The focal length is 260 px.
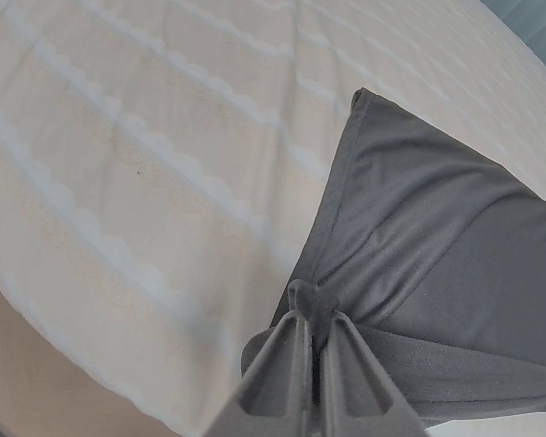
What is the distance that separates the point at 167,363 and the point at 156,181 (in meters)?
0.123

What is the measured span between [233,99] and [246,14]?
0.141 m

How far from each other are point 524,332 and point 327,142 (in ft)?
1.066

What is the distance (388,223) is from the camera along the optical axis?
8.34 inches

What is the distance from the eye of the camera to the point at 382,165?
0.230 metres

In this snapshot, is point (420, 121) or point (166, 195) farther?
point (420, 121)

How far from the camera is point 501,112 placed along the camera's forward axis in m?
0.345

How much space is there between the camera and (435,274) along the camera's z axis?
0.683 feet

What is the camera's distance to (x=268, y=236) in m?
0.193

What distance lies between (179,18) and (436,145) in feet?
1.064

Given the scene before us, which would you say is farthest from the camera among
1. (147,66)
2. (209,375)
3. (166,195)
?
(147,66)

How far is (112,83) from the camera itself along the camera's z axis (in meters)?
0.195

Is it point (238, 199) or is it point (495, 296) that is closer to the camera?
point (238, 199)

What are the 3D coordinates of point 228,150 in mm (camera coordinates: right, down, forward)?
(-36, -52, 204)

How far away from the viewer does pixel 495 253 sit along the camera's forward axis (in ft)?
0.779

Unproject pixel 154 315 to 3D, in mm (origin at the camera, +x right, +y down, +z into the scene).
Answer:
(-77, 63, 163)

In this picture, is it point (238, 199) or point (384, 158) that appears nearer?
point (238, 199)

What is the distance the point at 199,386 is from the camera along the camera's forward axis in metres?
0.158

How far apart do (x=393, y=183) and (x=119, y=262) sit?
22.9 cm

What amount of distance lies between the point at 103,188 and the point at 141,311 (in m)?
0.088

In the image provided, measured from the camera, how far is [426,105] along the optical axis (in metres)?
0.284

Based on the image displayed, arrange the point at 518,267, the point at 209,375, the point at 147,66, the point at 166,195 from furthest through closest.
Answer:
the point at 518,267, the point at 147,66, the point at 166,195, the point at 209,375

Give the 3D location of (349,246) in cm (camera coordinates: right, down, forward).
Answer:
(5.9, 2.3, 19.9)
